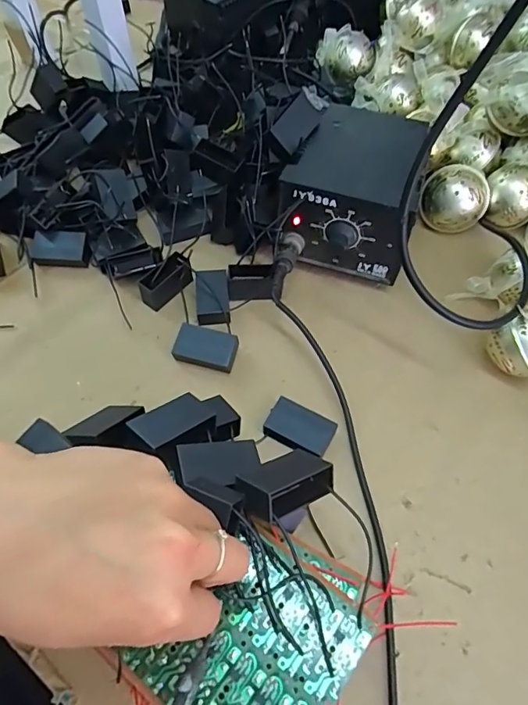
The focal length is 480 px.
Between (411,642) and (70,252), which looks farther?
(70,252)

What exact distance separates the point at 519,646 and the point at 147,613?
25.3 centimetres

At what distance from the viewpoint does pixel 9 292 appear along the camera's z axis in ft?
1.432

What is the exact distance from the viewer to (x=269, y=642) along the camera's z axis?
244 mm

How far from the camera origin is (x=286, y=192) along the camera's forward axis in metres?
0.394

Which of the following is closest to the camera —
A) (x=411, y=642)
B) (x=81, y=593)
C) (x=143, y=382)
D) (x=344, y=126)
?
(x=81, y=593)

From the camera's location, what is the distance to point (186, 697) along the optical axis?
0.216 m

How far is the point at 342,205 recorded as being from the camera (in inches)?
15.23

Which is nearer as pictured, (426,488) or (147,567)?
(147,567)

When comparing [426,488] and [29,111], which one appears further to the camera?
[29,111]

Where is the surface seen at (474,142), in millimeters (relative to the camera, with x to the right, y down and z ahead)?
(209, -208, 478)

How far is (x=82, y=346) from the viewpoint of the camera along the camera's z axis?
1.334ft

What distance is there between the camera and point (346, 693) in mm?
284

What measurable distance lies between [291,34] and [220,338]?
0.456 metres

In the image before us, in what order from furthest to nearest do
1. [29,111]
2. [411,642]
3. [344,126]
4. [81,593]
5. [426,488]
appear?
[29,111]
[344,126]
[426,488]
[411,642]
[81,593]

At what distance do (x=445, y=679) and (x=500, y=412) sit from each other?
19.0 cm

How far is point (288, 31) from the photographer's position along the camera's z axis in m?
0.604

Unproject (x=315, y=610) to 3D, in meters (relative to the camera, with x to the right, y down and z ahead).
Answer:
(0.027, 0.134, 0.251)

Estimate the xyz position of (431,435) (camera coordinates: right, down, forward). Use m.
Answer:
(0.128, 0.063, 0.367)

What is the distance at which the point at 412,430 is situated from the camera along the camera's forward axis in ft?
1.209

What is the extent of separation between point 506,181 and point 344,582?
387mm

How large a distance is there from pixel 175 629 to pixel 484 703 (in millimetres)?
221
